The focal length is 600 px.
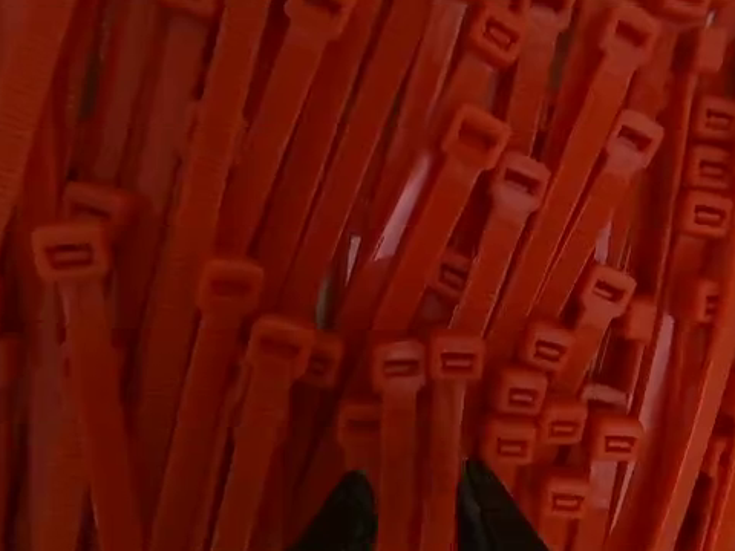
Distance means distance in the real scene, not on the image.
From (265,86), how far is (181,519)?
71 mm

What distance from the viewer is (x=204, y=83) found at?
0.302 feet

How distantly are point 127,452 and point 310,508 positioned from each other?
3.6 centimetres

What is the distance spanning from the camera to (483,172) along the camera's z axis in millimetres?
100

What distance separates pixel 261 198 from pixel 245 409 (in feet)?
0.111

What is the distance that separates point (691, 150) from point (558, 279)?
0.113ft

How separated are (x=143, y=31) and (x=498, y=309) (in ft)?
0.230

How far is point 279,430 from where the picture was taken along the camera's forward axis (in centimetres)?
9.9

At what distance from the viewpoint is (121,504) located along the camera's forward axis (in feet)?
0.319

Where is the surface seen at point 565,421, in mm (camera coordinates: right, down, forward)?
(36, 26, 105)

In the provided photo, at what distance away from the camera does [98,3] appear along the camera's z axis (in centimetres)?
8.8

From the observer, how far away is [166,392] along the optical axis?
96 mm

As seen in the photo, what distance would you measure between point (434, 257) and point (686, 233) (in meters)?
0.047

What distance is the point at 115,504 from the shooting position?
0.318ft

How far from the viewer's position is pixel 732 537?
11.2 cm

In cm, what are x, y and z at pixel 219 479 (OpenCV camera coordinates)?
(-2.4, 3.3, 10.0)

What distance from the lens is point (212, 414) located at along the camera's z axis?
97mm

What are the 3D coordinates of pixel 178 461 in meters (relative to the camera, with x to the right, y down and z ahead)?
(-0.030, 0.030, 0.097)
